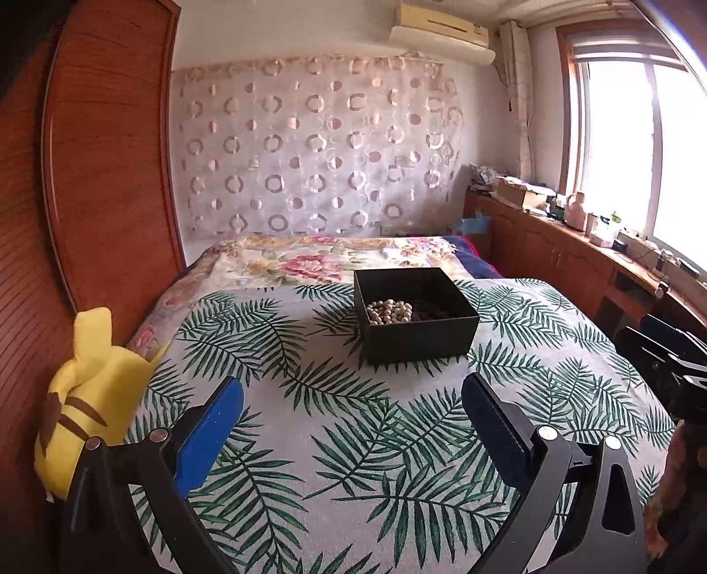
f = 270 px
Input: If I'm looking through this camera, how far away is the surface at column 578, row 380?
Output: Approximately 25.3 centimetres
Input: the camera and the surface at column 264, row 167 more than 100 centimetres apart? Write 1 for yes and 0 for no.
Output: 1
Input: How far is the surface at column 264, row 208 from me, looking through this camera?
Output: Approximately 199.6 centimetres
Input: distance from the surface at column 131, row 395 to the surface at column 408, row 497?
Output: Approximately 53.1 centimetres
